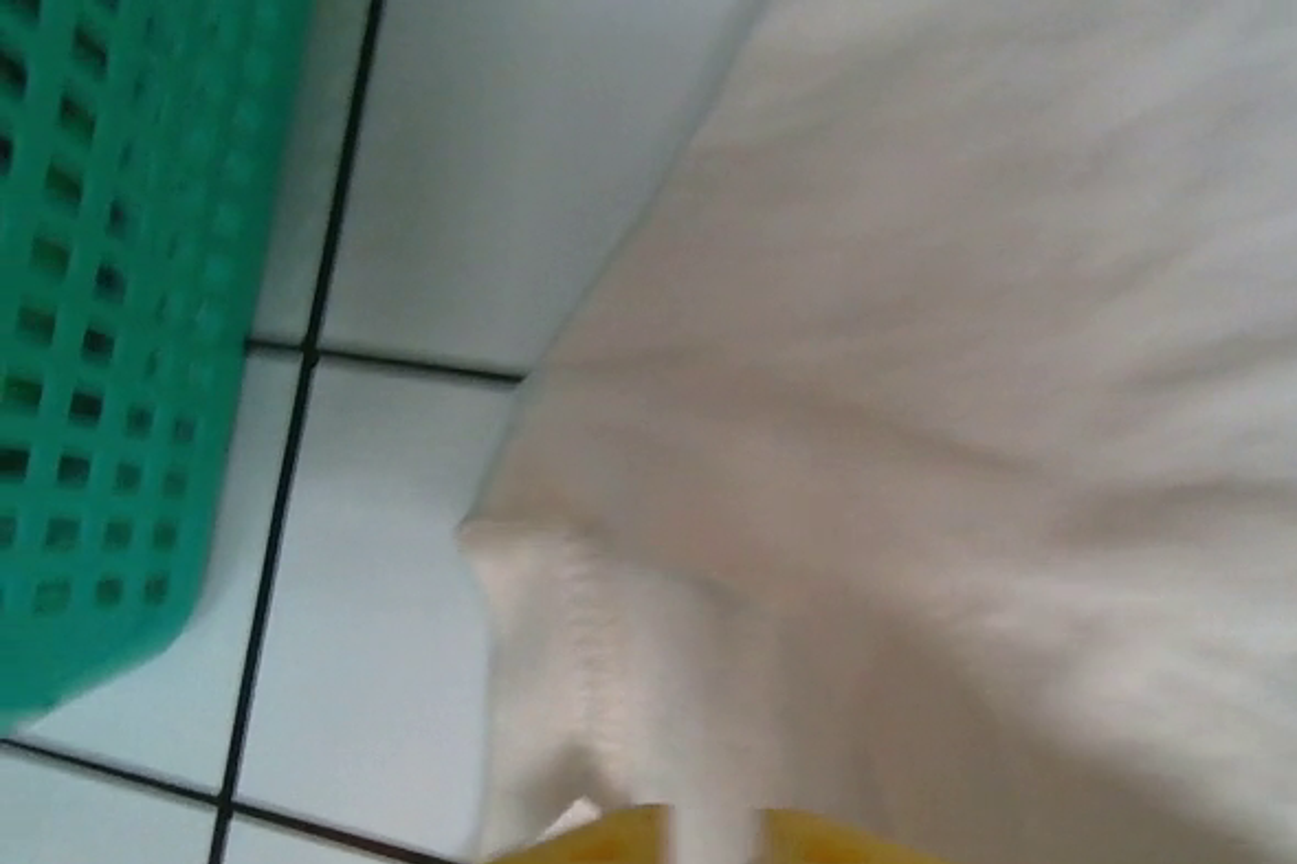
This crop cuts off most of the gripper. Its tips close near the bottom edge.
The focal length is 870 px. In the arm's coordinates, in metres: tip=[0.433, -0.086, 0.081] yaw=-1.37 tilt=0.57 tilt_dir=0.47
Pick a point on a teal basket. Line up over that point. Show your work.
Teal basket: at (111, 330)
Where the gripper would land: (773, 749)
Error right in the picture ≈ -0.109 m
Error up in the picture ≈ 0.074 m
Picture right, in the arm's axes = (cos(yaw), sin(yaw)) = (cos(-1.37), sin(-1.37)) = (0.199, -0.980)
Picture up, in the arm's axes = (-sin(yaw), cos(yaw)) = (0.980, 0.199)
Move = error right × picture right + error up × picture up = -0.109 × (0.199, -0.980) + 0.074 × (0.980, 0.199) = (0.051, 0.122) m
New position = tip + move = (0.433, -0.086) + (0.051, 0.122) = (0.484, 0.036) m
Length of the move = √(0.051² + 0.122²) = 0.132 m
Lined up to begin with (within 0.02 m)? 0.132 ≥ 0.02, so no
